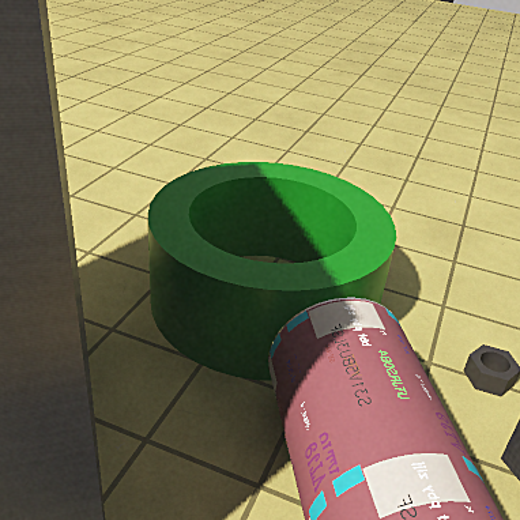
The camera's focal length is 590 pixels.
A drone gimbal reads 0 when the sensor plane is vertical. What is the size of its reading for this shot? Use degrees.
34
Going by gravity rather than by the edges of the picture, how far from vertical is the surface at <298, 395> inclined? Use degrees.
28
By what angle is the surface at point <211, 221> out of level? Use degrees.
90
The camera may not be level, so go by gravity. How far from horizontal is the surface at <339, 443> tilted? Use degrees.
41
